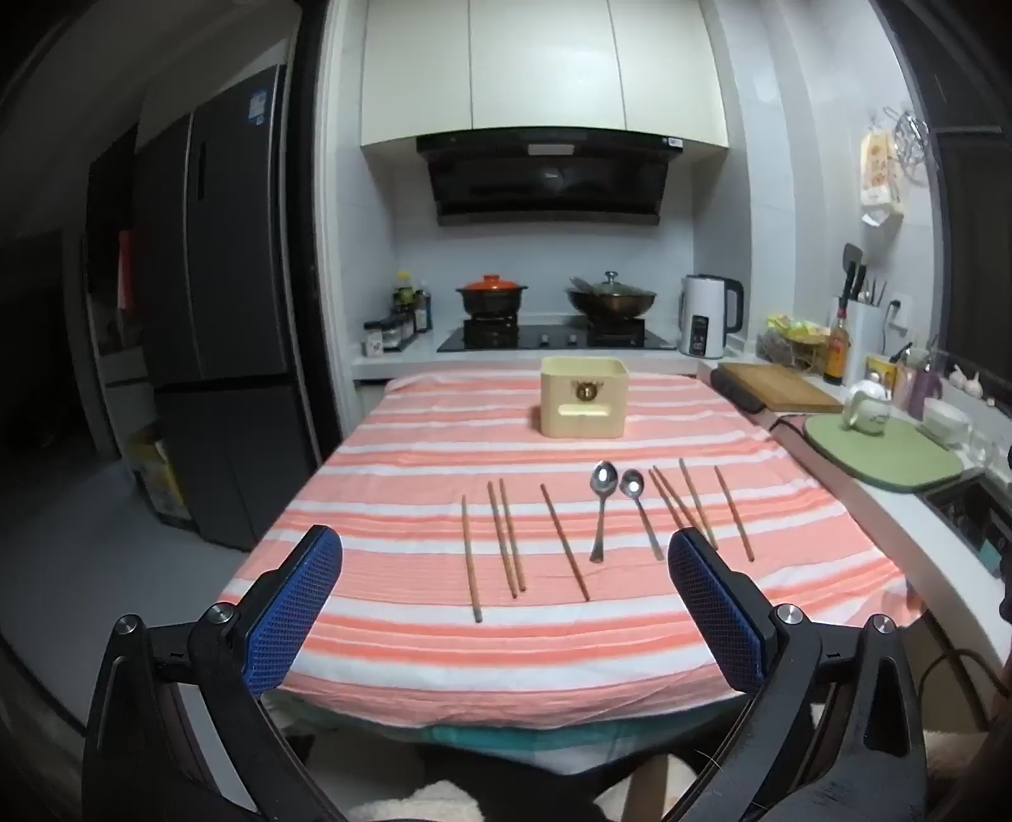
> With pixel columns counted from the left edge, is the kettle's column minus the centre column positive or negative? Return JSON.
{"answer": "positive"}
> Assuming grippers parked at each side edge of the image and the closer one picks things up, will the left gripper pick up the kettle? Return JSON.
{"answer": "no"}
